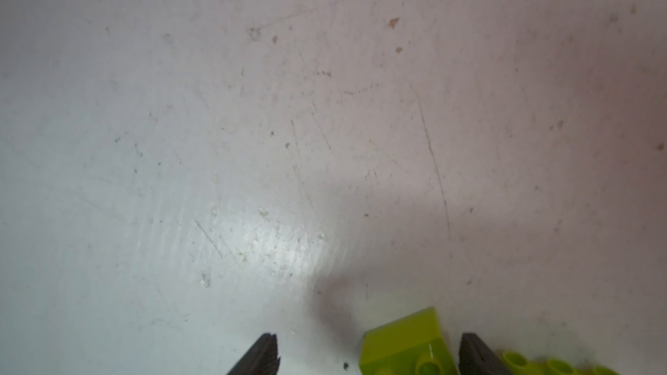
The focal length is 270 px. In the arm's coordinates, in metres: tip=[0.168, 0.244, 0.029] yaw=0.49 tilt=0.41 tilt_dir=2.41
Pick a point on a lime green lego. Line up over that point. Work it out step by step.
Lime green lego: at (405, 363)
Spot straight below the gripper: (369, 317)
Offset right in the image: about 0.015 m
Offset up in the image: about -0.004 m
Image right, in the arm's axes = (cos(yaw), sin(yaw)) = (cos(0.49), sin(0.49)) = (0.882, 0.471)
Image up, in the arm's axes = (-sin(yaw), cos(yaw)) = (-0.471, 0.882)
Move = offset right * image right + offset up * image up = 0.015 * (0.882, 0.471) + (-0.004) * (-0.471, 0.882) = (0.015, 0.004) m
Target = tip + move = (0.168, 0.244) + (0.015, 0.004) = (0.183, 0.248) m
Length of the move = sqrt(0.015^2 + 0.004^2) = 0.016 m
Already lined up (within 0.02 m)? 0.016 < 0.02, so yes
